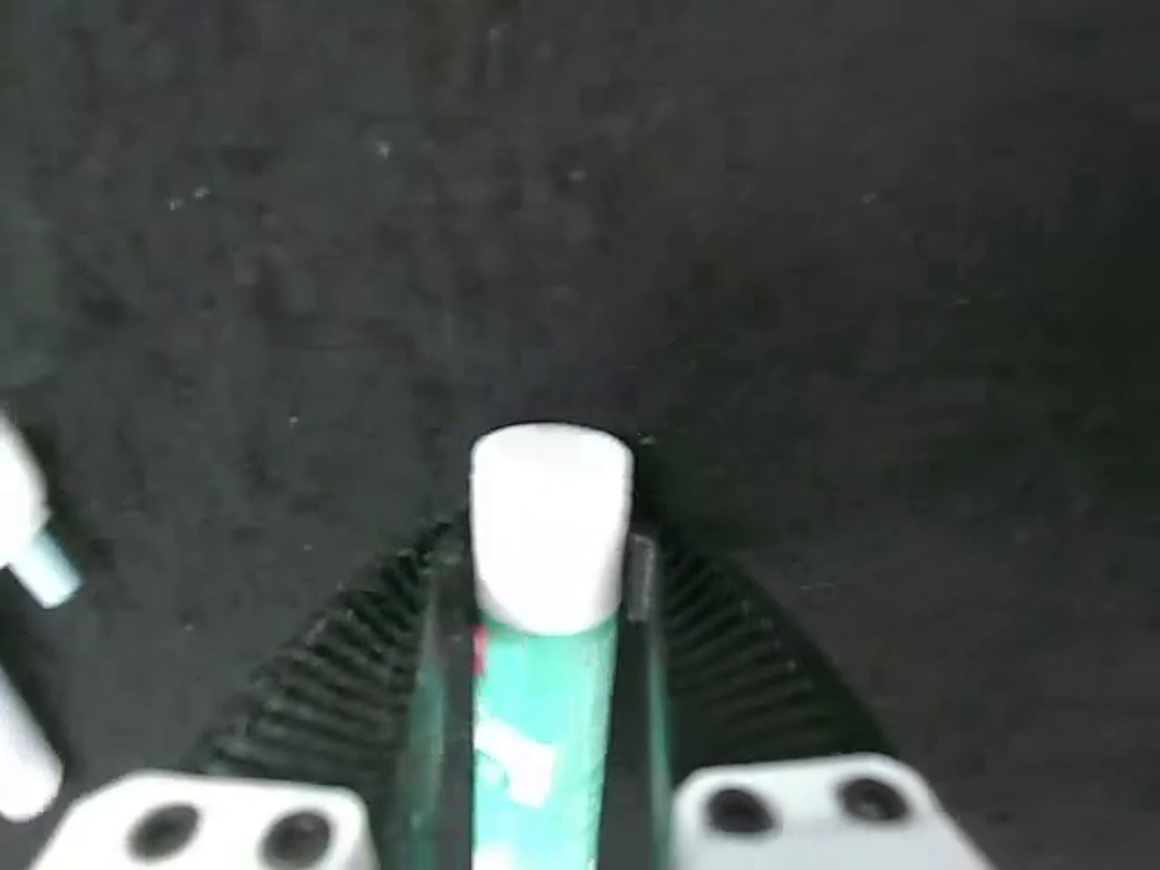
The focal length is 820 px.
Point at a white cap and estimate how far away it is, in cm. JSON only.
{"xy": [550, 508], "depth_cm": 10.9}
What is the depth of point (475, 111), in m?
0.092
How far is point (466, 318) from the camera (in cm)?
10.5
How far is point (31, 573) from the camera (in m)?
0.133
